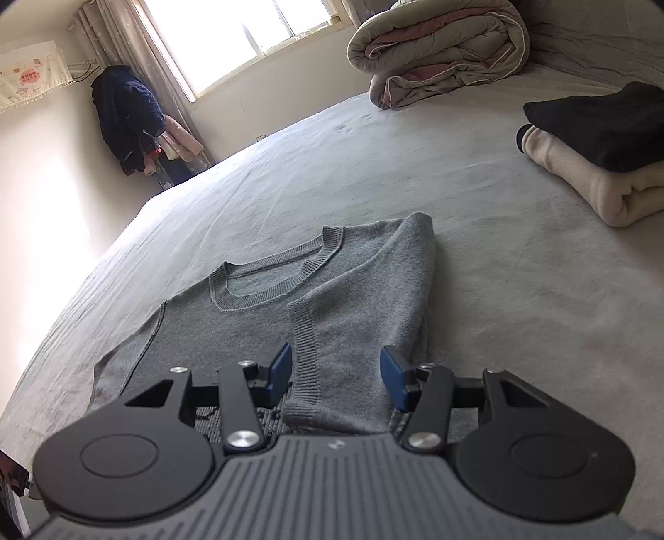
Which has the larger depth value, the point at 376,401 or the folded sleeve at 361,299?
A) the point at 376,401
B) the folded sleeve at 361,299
B) the folded sleeve at 361,299
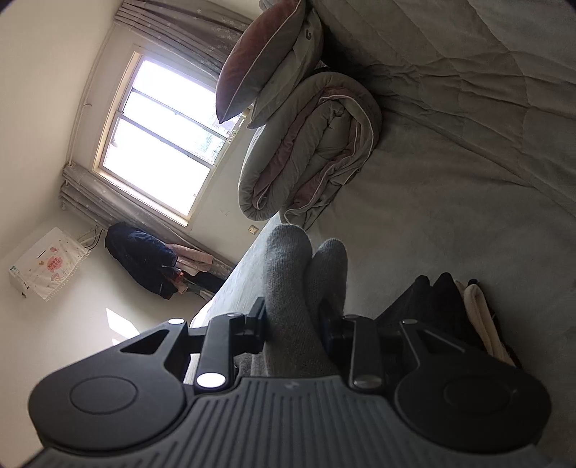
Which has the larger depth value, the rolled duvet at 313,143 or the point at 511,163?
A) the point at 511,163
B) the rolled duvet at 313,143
B) the rolled duvet at 313,143
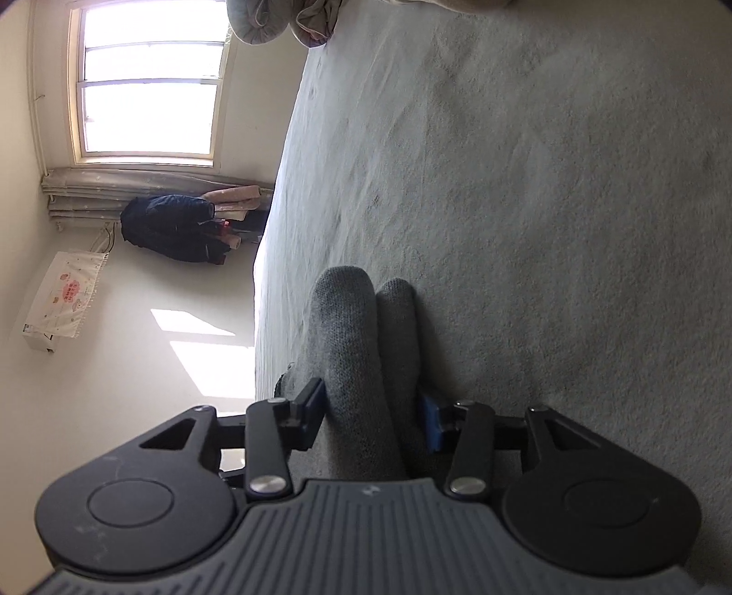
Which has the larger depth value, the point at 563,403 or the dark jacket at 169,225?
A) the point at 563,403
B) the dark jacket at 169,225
B) the dark jacket at 169,225
